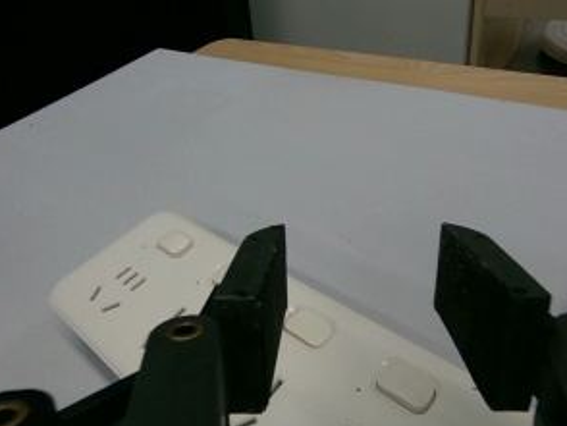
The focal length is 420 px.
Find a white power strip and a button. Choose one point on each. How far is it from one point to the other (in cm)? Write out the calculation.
White power strip: pixel (375, 403), depth ~ 13.1 cm
Button: pixel (405, 384), depth ~ 13.2 cm
Difference in the image plane ~ 1.1 cm
Depth difference = 13.2 - 13.1 = 0.1 cm
Distance = sqrt(difference in the image plane**2 + depth difference**2) = sqrt(1.1**2 + 0.1**2) = 1.1 cm
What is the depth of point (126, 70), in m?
0.470
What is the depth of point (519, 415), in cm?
12.2
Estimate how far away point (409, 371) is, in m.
0.136
